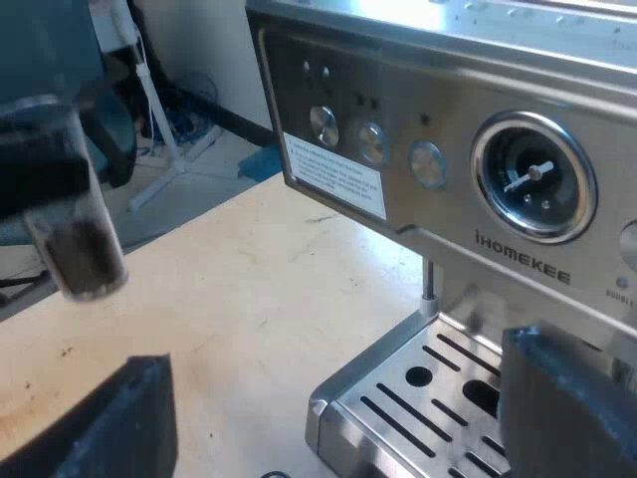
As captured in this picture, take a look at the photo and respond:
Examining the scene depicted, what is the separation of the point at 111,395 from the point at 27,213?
0.915 ft

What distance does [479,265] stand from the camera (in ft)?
0.769

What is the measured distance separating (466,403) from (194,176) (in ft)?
6.429

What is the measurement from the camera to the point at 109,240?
1.195 ft

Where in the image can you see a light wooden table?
[239,299]

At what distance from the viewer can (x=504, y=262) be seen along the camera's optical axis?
0.732 ft

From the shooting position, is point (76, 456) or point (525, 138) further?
point (525, 138)

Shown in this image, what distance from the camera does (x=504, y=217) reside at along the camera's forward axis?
0.692 feet

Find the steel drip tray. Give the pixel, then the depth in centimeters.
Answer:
(418,397), 41.5 centimeters

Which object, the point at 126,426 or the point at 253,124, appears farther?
the point at 253,124

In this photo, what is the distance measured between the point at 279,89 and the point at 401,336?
245mm

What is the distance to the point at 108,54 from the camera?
6.236 feet

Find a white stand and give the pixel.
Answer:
[159, 110]

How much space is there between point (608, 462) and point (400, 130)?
163 millimetres

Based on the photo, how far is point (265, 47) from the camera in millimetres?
268

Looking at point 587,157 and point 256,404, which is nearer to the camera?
point 587,157

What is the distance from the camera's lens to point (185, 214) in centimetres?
204.8

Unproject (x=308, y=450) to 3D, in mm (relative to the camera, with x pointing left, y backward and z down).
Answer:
(15, -460, 151)

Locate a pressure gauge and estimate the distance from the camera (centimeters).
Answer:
(534, 177), 19.6 centimeters

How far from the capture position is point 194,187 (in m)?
2.180

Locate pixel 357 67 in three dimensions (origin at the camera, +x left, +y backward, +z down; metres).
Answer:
(-0.011, -0.225, -0.068)
